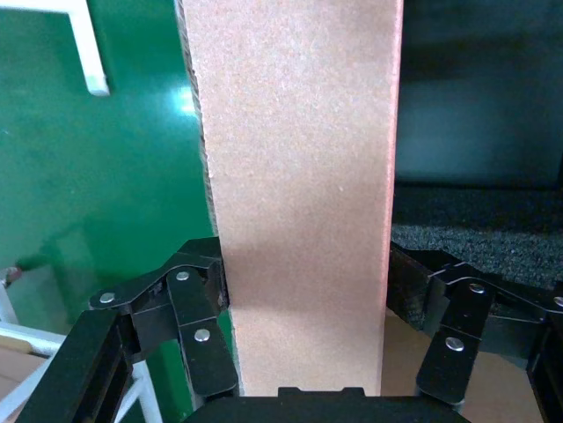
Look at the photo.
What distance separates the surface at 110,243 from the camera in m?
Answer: 1.84 m.
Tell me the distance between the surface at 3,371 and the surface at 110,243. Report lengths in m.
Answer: 0.75 m.
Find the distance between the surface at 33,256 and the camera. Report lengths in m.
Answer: 2.07 m.
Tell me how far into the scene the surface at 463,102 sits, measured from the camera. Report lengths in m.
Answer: 0.34 m.
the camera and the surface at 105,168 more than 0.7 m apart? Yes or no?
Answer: Yes.
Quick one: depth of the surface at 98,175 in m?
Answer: 1.65 m.
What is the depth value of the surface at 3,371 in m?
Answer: 1.18 m.
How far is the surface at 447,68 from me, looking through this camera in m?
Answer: 0.34 m.
